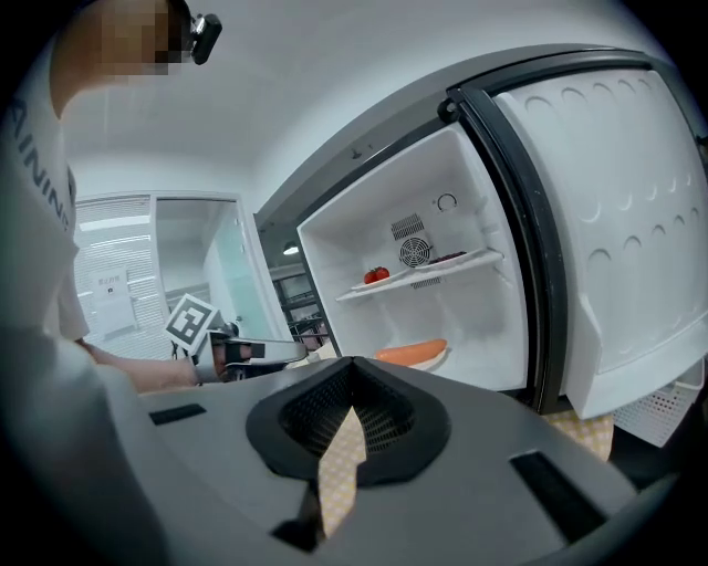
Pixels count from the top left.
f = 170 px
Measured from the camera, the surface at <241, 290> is 150.7 cm away.
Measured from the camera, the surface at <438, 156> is 20.8 cm away.
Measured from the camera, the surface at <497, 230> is 17.9 cm away.
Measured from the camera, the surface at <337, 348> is 37.6 cm away.
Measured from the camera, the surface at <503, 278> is 21.9 cm away.
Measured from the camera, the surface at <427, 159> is 21.7 cm away.
